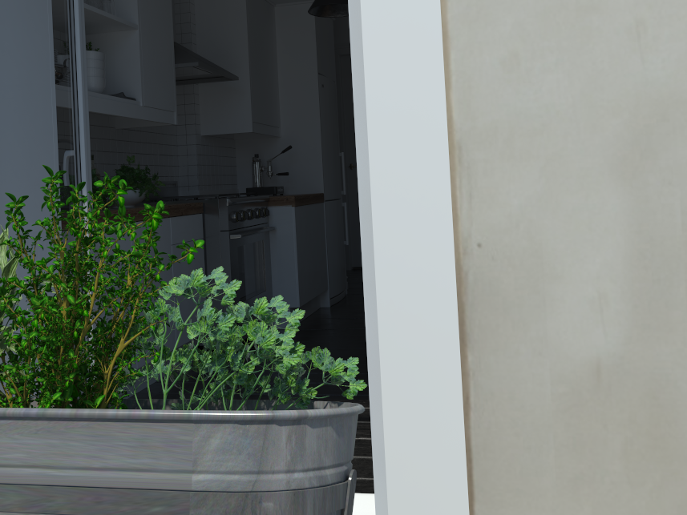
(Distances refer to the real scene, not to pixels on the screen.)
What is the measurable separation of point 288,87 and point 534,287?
4.28 meters

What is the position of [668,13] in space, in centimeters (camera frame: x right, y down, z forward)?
(62, -47, 129)

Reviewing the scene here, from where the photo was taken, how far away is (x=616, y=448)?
1.41 metres

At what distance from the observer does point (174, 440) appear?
0.52 metres

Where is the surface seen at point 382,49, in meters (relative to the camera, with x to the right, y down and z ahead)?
(0.09, -0.46, 1.51)

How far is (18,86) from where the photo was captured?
420 inches

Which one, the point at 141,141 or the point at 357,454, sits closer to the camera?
the point at 357,454

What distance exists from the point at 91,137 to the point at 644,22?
322cm

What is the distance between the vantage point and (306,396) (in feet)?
2.17

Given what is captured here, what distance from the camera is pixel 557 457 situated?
4.73 ft

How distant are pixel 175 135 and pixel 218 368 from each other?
14.6 ft

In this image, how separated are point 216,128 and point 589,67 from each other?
12.5 feet

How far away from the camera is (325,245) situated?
5427 mm

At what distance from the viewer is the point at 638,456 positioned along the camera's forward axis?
1.41 metres

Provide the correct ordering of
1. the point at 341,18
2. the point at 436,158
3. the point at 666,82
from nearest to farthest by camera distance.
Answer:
the point at 666,82 < the point at 436,158 < the point at 341,18

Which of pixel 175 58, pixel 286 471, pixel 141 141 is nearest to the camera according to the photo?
pixel 286 471

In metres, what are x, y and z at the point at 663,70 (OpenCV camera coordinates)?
(0.61, -0.36, 1.31)

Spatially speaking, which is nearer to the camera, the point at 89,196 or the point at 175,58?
the point at 89,196

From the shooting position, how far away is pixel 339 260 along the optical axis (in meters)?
5.75

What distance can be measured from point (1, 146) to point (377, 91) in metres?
10.8

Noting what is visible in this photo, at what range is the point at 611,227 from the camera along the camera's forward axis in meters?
1.37

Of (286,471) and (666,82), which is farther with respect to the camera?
(666,82)

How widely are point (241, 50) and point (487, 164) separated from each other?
372 centimetres
